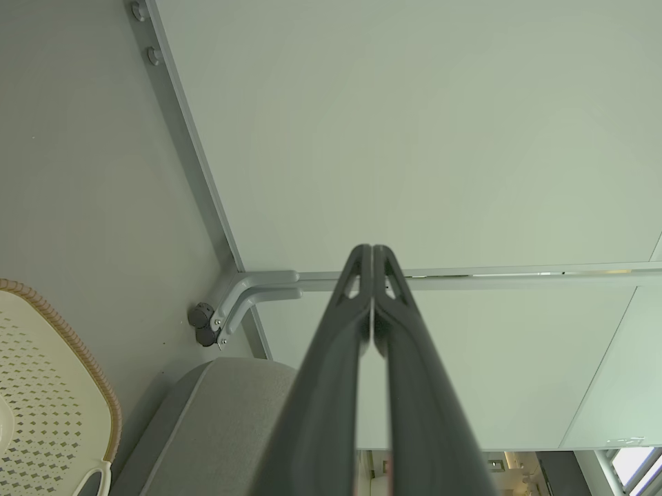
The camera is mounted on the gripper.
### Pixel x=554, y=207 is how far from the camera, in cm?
78.0 cm

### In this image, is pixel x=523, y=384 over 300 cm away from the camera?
no

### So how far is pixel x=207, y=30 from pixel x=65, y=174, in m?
0.374 m

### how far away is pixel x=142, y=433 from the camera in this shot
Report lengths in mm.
719 mm

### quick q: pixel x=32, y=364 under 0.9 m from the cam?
yes

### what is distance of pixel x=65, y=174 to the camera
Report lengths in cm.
56.2 cm

